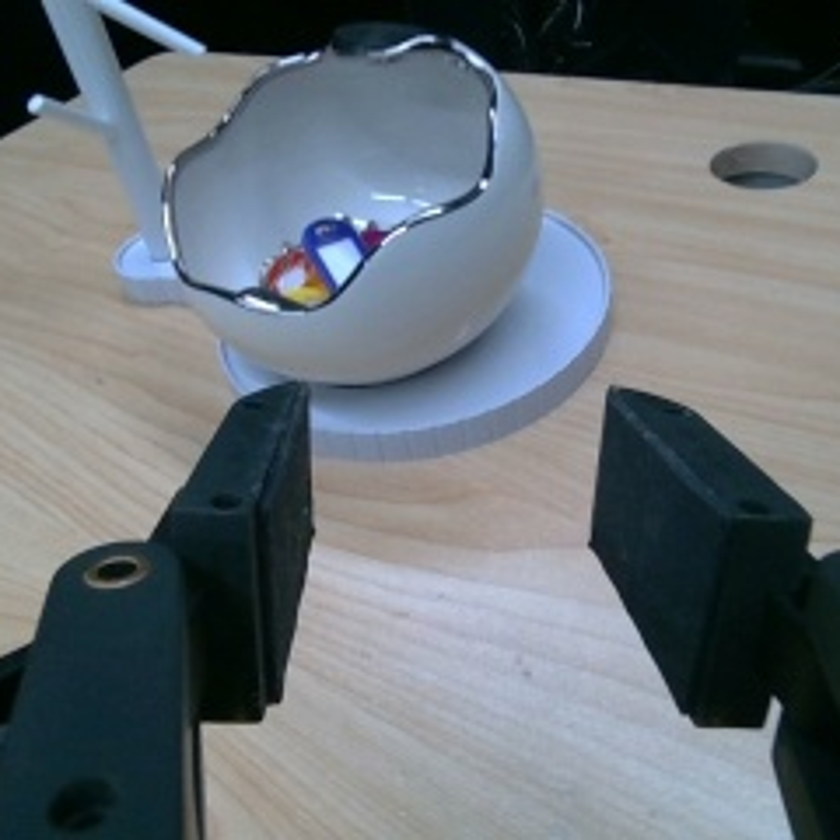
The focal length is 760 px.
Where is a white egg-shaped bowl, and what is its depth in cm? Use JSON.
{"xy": [376, 134], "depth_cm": 31.5}
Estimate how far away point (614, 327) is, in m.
0.312
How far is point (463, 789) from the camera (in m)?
0.194
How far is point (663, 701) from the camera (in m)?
0.201
